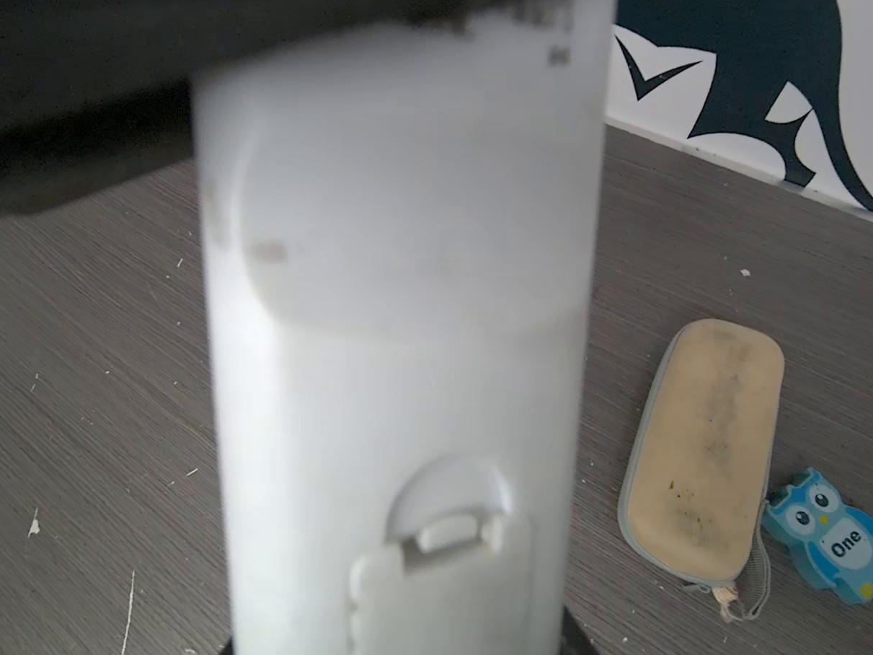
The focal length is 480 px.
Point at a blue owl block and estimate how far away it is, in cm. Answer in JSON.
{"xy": [829, 535], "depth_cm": 31.6}
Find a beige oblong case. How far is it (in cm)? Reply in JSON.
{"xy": [704, 442], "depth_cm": 32.3}
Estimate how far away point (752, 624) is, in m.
0.314
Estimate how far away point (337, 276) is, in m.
0.047
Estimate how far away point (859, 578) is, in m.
0.304
